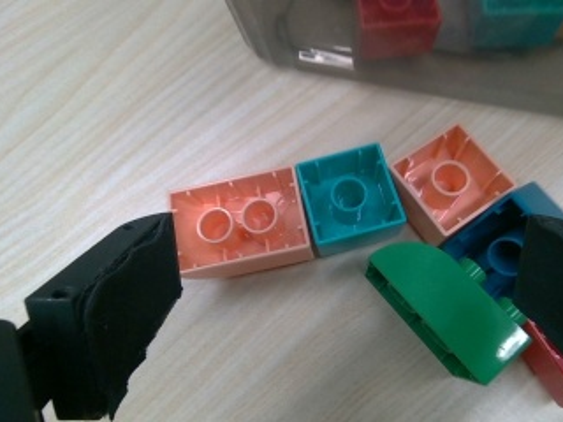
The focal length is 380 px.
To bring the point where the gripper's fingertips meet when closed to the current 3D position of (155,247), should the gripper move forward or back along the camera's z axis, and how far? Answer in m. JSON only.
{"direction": "back", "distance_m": 0.027}

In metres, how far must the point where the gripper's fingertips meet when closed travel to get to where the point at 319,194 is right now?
0.033

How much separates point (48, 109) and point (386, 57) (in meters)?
0.165

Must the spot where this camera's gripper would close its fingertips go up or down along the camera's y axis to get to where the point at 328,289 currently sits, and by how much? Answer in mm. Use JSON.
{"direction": "down", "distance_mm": 22}

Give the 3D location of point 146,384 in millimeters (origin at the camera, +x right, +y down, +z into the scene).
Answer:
(-50, 65, 146)

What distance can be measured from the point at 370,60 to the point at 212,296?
12.3 centimetres

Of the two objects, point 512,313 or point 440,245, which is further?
point 440,245

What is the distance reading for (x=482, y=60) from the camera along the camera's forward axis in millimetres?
160

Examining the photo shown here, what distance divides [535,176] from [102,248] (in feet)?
0.506

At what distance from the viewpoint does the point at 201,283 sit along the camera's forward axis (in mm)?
155

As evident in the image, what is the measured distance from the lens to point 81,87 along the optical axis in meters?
0.198

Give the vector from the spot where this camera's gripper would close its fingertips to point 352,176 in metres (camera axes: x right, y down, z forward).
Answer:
(0.007, -0.020, 0.023)

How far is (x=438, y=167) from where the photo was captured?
0.428 ft

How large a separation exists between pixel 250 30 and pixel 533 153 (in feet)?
0.420

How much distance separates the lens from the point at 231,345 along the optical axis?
0.145 m

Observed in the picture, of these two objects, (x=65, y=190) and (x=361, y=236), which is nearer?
(x=361, y=236)

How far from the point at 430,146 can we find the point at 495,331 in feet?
0.214

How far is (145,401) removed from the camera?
0.144 metres

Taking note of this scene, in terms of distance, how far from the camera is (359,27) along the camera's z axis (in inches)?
6.11

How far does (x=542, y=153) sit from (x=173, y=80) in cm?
17.0

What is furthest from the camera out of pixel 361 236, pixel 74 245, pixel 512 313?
pixel 74 245

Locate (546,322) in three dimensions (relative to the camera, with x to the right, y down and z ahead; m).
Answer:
(0.057, 0.024, 0.078)

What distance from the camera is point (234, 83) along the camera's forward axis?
0.184 meters

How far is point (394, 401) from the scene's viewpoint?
0.129 metres

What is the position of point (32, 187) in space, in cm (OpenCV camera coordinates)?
(-11.3, -1.1, 18.3)

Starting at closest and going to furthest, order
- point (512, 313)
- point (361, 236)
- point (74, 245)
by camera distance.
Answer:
point (512, 313) → point (361, 236) → point (74, 245)

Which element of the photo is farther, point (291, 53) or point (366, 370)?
point (291, 53)
